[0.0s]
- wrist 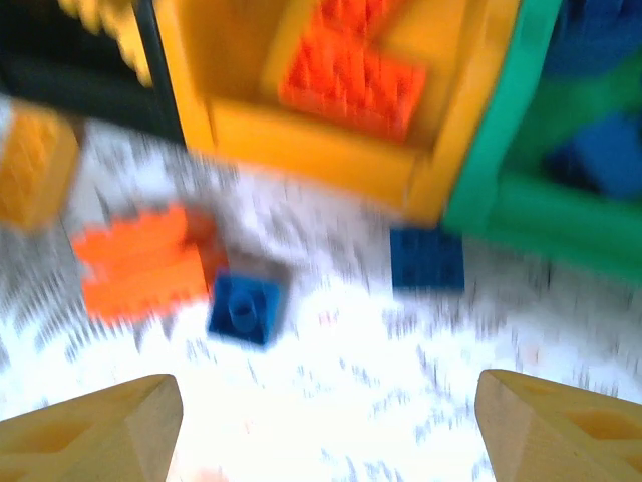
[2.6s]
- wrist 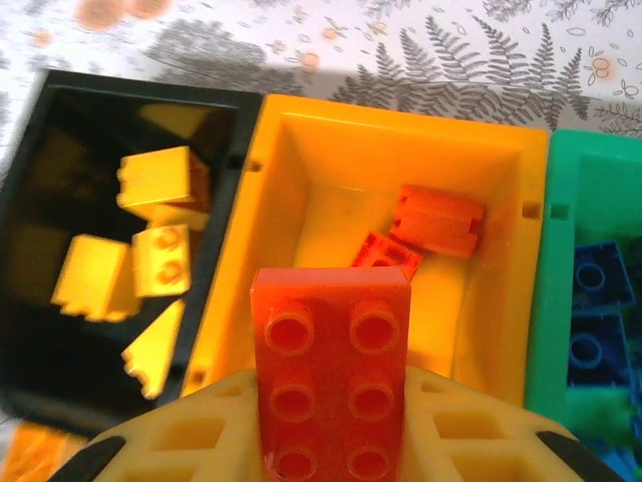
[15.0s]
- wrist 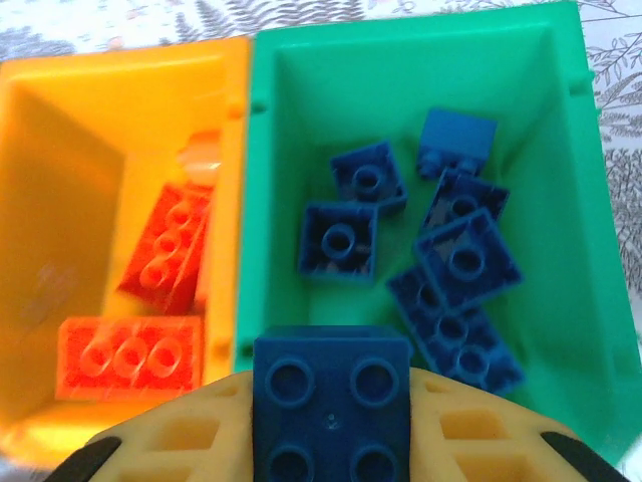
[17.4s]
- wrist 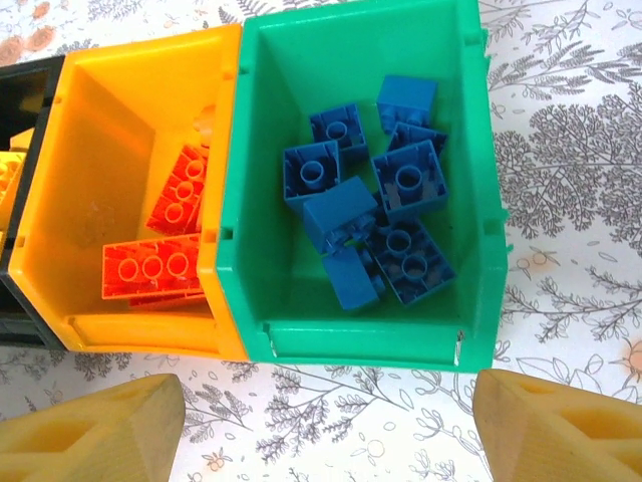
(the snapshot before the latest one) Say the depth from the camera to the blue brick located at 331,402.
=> The camera depth at the blue brick located at 331,402 is 7.4 cm.
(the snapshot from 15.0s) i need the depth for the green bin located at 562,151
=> The green bin located at 562,151 lies at roughly 13.2 cm from the camera.
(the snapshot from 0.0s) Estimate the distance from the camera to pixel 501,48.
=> The estimated depth of pixel 501,48 from the camera is 11.8 cm.
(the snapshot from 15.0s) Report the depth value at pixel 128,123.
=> Pixel 128,123 is at a depth of 20.2 cm.
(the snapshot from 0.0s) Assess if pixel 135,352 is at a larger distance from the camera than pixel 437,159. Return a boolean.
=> True
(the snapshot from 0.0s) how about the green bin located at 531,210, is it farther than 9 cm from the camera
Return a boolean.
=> True
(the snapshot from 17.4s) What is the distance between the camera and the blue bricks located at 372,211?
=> Measured from the camera, the blue bricks located at 372,211 are 19.1 cm away.
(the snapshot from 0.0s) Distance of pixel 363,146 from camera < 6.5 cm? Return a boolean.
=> False
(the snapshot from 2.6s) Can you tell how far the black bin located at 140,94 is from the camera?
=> The camera depth at the black bin located at 140,94 is 18.6 cm.
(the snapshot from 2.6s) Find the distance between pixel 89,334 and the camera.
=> The camera is separated from pixel 89,334 by 24.1 cm.
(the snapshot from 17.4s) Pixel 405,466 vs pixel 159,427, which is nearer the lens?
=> Checking pixel 405,466 against pixel 159,427, the one with less depth is pixel 159,427.
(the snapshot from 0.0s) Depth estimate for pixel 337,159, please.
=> From where the picture was taken, pixel 337,159 is about 16.3 cm away.
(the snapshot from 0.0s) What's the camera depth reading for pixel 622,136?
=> The range from the camera to pixel 622,136 is 15.0 cm.
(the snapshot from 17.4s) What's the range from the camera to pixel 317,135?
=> The distance from the camera to pixel 317,135 comes out to 24.4 cm.
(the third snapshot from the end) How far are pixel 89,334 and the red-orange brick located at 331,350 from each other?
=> The 3D distance between pixel 89,334 and the red-orange brick located at 331,350 comes to 22.2 cm.
